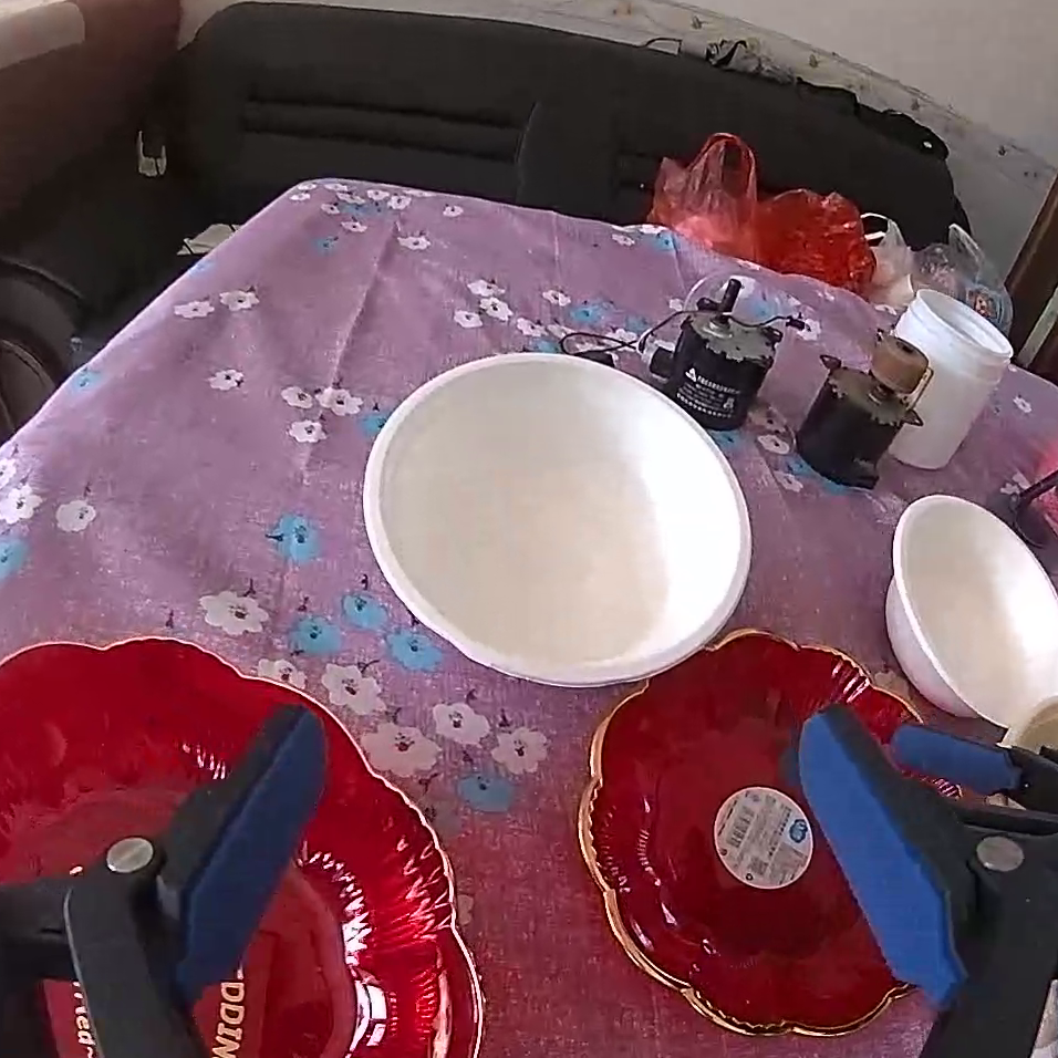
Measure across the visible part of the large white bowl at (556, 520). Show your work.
Actual size ≈ 15.0 cm
Opposite edges: (401, 403), (712, 636)
Apparent size = √((712 − 401)² + (636 − 403)²) = 389 px
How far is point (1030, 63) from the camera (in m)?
1.17
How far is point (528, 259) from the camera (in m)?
0.52
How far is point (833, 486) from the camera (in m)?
0.40
